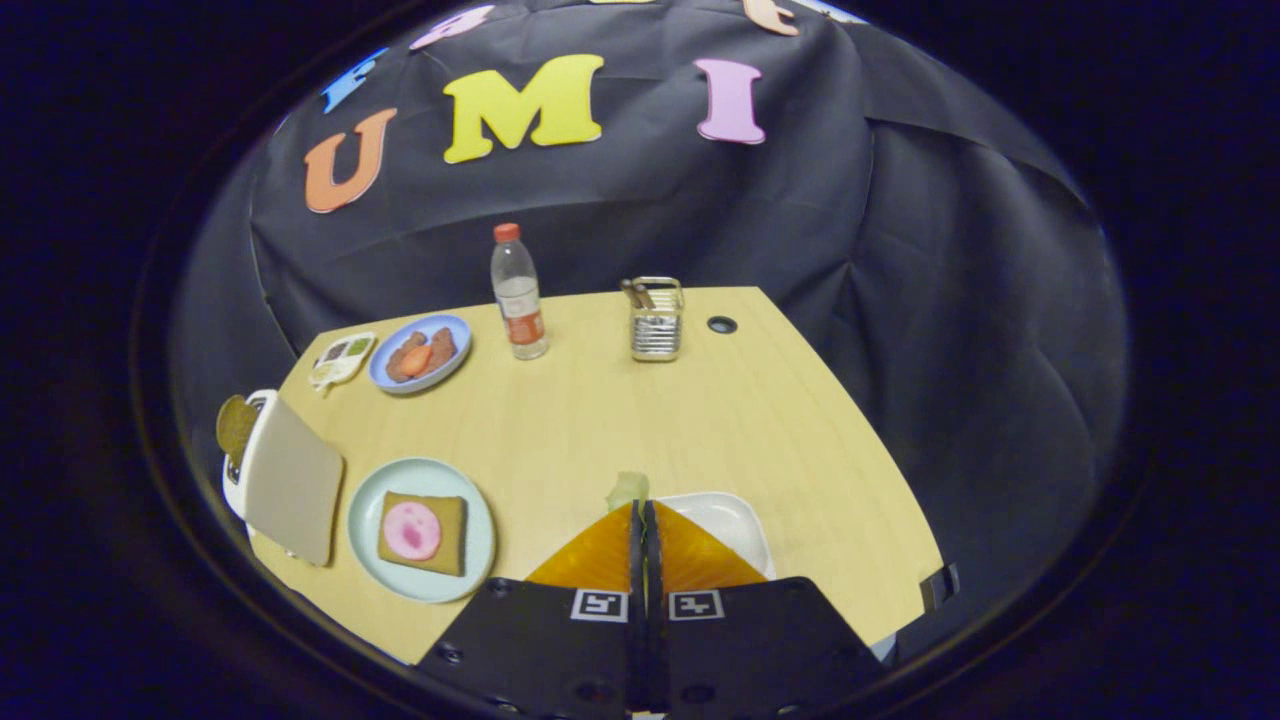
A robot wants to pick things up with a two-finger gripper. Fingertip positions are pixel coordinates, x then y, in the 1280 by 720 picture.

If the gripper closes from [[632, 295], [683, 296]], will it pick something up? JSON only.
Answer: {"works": false, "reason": "misses"}

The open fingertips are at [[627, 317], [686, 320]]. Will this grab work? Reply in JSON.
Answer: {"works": true}

